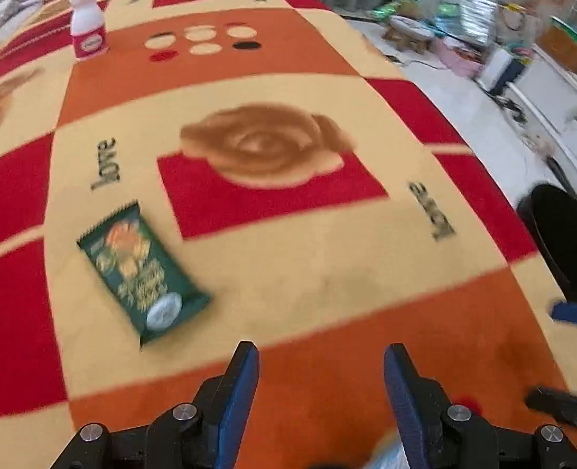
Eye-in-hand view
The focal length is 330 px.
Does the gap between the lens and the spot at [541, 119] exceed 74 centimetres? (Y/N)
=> Y.
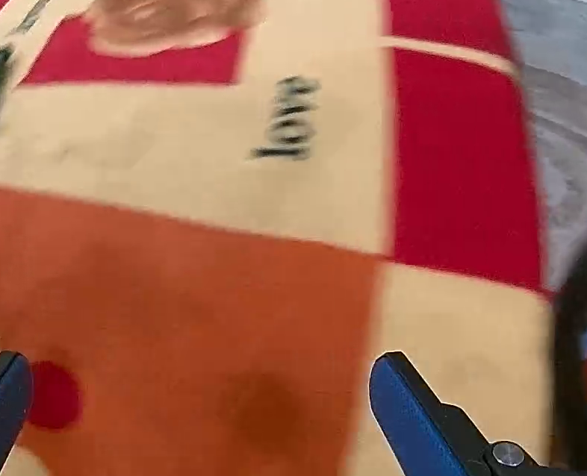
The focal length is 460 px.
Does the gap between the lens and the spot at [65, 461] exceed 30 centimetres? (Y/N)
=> N.
